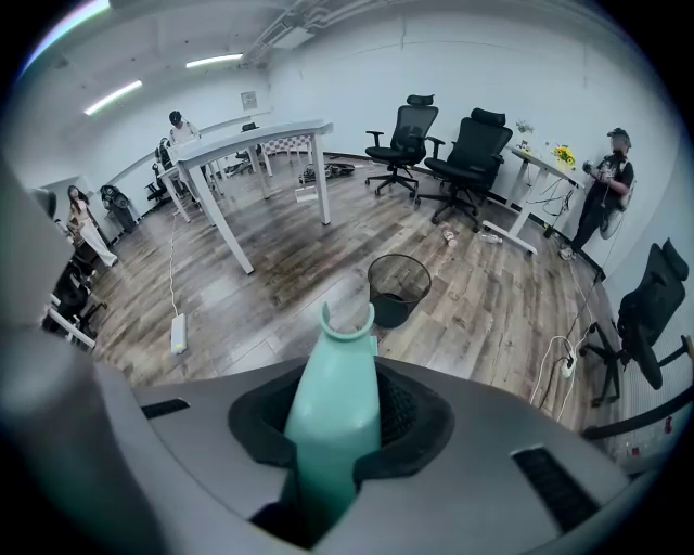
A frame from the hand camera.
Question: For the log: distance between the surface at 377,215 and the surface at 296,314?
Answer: 109.0 cm

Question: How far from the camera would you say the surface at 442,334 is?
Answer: 68.3 cm

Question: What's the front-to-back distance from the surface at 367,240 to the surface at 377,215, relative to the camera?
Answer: 23.8 cm

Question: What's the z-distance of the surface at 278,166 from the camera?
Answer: 306.7 cm

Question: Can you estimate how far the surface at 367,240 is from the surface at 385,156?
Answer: 99.4 cm

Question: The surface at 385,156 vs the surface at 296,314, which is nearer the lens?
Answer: the surface at 296,314

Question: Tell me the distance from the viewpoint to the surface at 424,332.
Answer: 70.1 cm

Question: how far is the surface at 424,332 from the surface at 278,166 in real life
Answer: 399.1 cm

